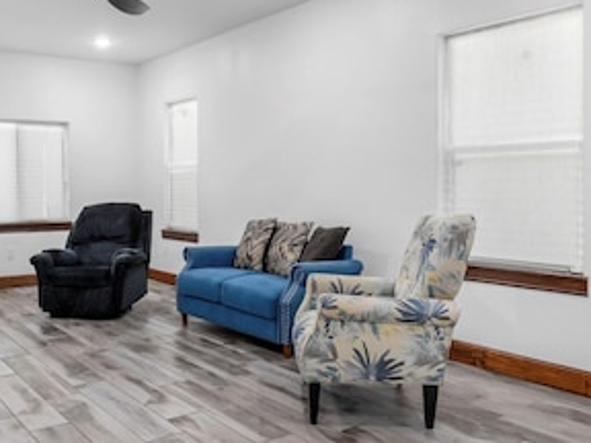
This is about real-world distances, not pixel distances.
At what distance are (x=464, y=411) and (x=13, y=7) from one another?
4403 mm

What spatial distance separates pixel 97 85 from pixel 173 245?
2119mm

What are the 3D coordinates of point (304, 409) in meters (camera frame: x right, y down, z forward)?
(0.02, 0.94, 3.29)

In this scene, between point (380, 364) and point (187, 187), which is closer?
point (380, 364)

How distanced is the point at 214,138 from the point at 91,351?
273 cm

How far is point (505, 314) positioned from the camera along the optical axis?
158 inches

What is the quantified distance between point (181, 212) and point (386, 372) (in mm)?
4192

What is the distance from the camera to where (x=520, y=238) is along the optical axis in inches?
159

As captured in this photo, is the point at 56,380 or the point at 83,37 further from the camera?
the point at 83,37

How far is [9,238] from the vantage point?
6.41 metres

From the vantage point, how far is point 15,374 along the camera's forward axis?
3589mm

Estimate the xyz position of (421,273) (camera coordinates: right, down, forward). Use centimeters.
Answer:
(60, 25, 333)

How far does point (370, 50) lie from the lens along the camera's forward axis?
4664mm

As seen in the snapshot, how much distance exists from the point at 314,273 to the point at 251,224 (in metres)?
1.40

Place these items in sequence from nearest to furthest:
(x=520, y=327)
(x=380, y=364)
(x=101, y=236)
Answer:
(x=380, y=364), (x=520, y=327), (x=101, y=236)

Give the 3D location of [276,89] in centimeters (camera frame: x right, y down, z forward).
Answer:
(-19, -117, 548)

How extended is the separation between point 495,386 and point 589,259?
86 cm

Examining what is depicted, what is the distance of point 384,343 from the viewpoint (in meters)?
3.05

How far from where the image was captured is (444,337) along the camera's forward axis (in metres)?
3.10

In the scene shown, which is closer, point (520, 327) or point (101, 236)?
point (520, 327)

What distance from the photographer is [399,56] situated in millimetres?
4470

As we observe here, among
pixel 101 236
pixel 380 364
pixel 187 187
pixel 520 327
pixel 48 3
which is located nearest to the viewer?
pixel 380 364

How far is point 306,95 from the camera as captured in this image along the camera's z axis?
17.0ft
